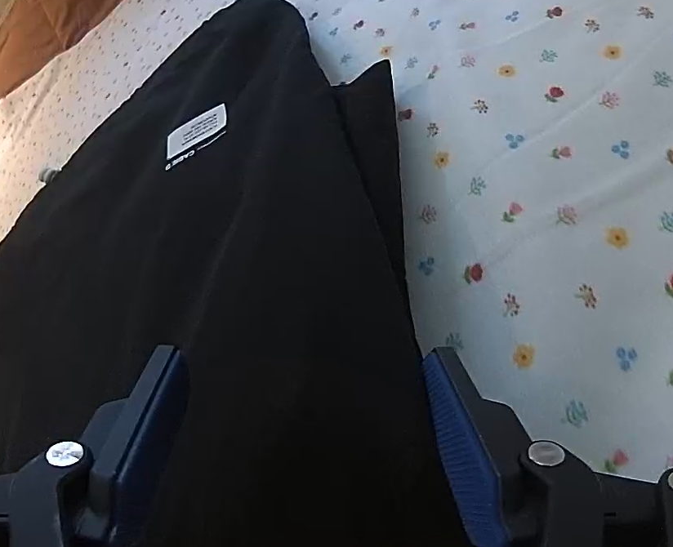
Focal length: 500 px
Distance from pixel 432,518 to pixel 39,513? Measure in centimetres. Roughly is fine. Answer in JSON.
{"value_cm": 11}
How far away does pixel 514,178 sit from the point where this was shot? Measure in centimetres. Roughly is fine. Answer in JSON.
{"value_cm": 20}
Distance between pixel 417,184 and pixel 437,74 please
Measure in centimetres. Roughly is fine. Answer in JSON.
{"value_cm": 6}
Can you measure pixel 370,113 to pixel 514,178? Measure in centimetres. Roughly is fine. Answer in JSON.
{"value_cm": 7}
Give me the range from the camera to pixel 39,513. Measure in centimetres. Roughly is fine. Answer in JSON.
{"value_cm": 6}
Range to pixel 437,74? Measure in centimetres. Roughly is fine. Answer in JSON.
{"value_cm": 24}
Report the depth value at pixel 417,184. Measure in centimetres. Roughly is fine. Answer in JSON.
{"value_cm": 22}
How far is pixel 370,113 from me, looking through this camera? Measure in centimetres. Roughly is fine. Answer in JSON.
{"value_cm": 22}
